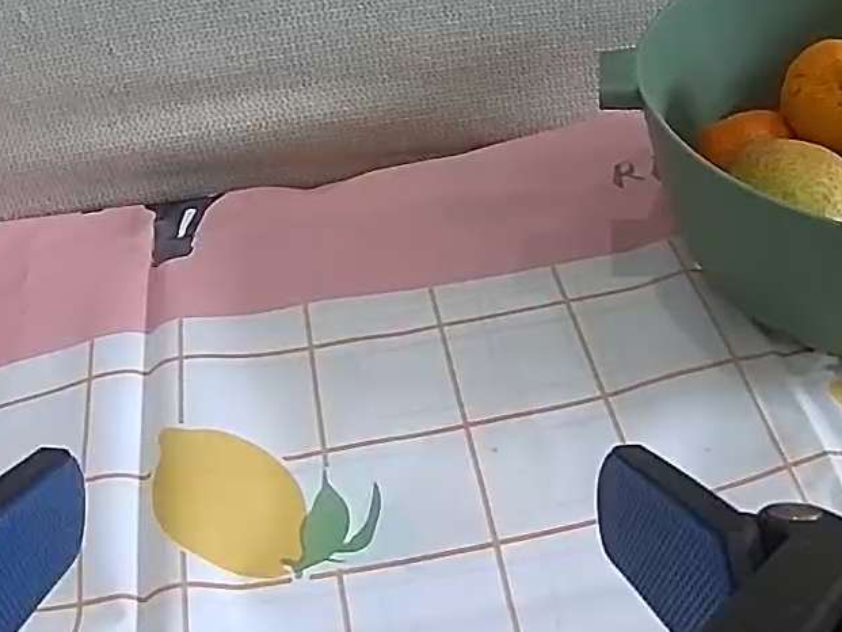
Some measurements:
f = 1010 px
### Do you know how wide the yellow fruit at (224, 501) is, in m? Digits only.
0.052

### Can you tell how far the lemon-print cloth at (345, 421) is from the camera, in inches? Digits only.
13.9

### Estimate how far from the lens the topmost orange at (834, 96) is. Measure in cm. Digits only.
35.7

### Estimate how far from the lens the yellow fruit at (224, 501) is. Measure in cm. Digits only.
32.8

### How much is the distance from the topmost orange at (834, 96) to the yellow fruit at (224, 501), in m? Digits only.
0.271

